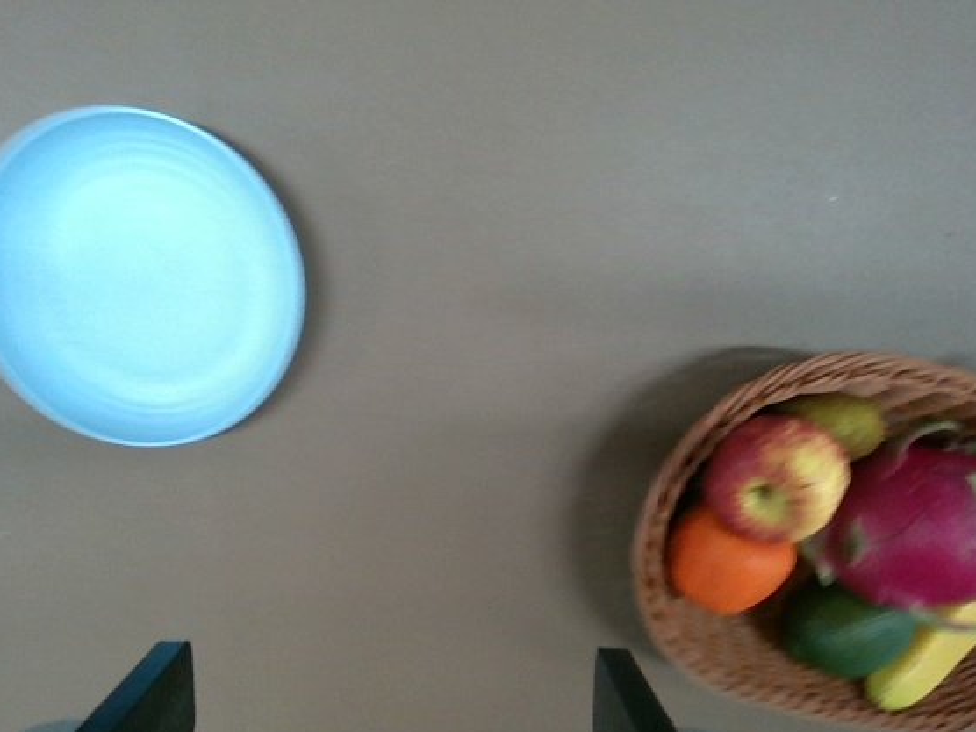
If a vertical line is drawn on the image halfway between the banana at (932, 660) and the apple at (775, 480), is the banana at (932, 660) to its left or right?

right

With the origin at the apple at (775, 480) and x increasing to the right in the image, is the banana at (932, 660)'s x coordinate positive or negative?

positive

